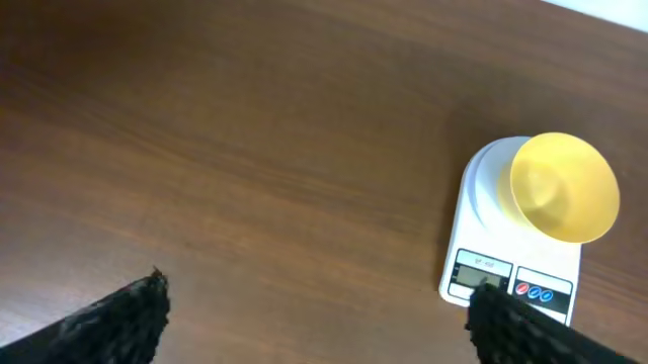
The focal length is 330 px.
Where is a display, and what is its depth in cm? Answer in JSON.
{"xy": [471, 276], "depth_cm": 37.6}
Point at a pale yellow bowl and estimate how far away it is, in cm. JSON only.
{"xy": [557, 185], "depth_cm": 38.6}
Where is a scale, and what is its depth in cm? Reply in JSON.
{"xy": [528, 263], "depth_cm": 38.1}
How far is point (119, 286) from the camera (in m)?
0.36
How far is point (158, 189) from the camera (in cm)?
39.0
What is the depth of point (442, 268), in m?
0.39
